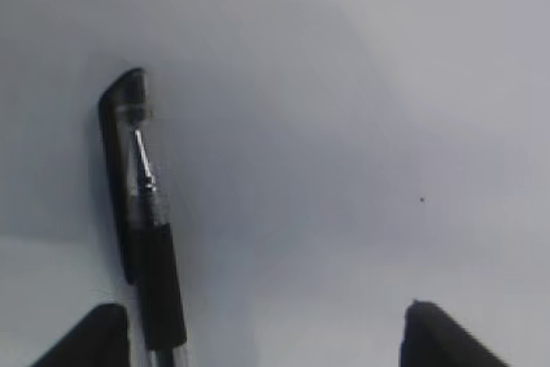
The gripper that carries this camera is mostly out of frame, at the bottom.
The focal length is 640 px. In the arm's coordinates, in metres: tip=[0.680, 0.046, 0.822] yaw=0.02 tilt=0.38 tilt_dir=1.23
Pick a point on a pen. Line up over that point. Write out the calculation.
Pen: at (152, 269)
Going straight down, the gripper lands at: (240, 303)
Offset right in the image ≈ -0.023 m
Offset up in the image ≈ 0.009 m
Image right, in the arm's axes = (cos(yaw), sin(yaw)) = (cos(0.02), sin(0.02)) = (1.000, 0.020)
Image up, in the arm's axes = (-sin(yaw), cos(yaw)) = (-0.020, 1.000)
Move = offset right × image right + offset up × image up = -0.023 × (1.000, 0.020) + 0.009 × (-0.020, 1.000) = (-0.023, 0.009) m
Goal = tip + move = (0.680, 0.046) + (-0.023, 0.009) = (0.657, 0.055) m
Distance to move = √((-0.023)² + 0.009²) = 0.025 m
Lined up already (within 0.02 m)? 0.025 ≥ 0.02, so no
